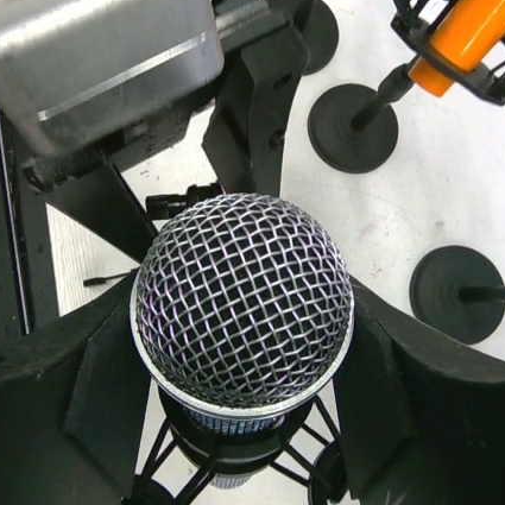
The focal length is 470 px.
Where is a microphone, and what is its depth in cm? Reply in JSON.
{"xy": [242, 300], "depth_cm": 10.0}
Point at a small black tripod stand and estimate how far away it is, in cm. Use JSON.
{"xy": [314, 18], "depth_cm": 56.4}
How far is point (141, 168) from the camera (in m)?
0.52
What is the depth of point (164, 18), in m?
0.08
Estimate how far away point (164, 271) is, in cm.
10.7
